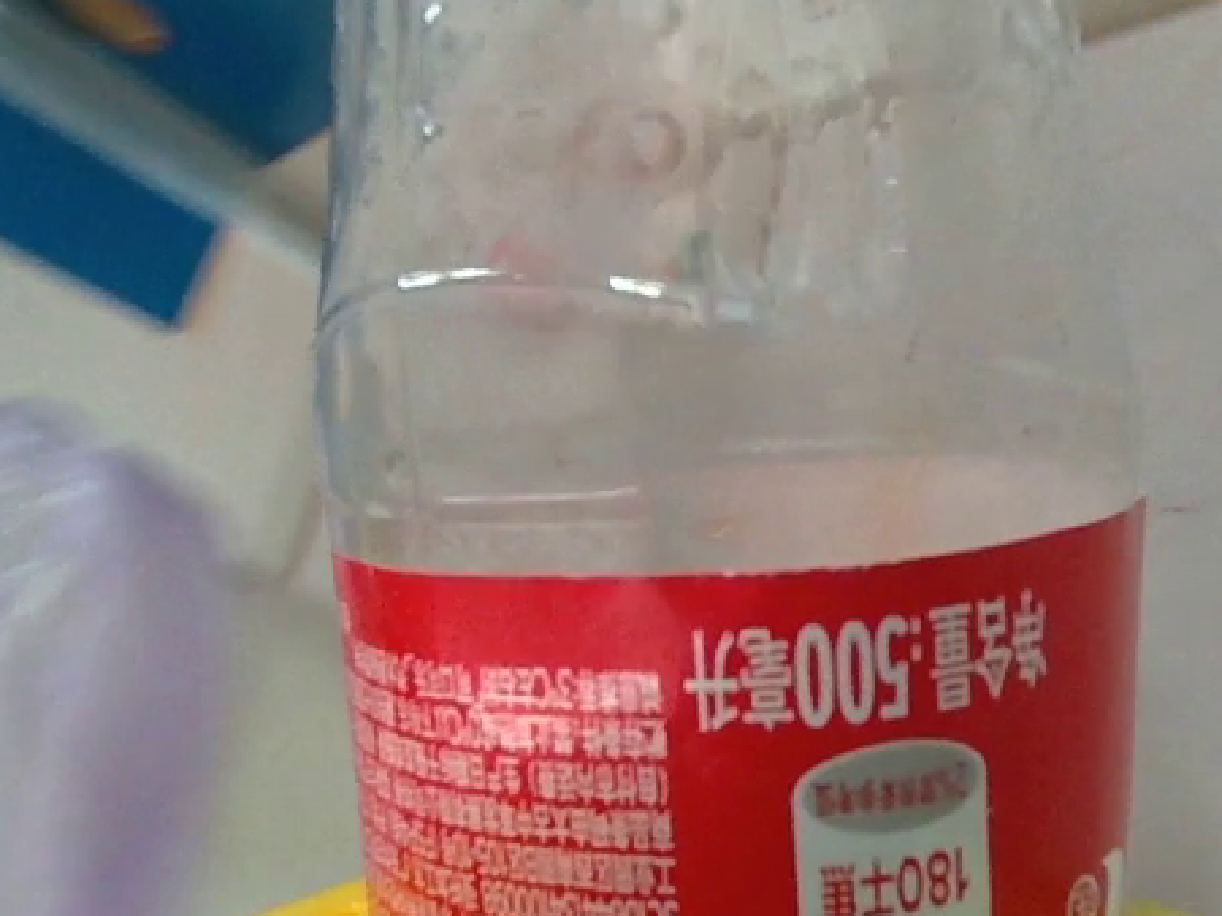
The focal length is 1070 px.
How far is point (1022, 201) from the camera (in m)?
0.061
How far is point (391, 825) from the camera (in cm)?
6.2
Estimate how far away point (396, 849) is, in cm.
6.2
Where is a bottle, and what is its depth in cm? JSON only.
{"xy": [730, 399], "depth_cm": 5.6}
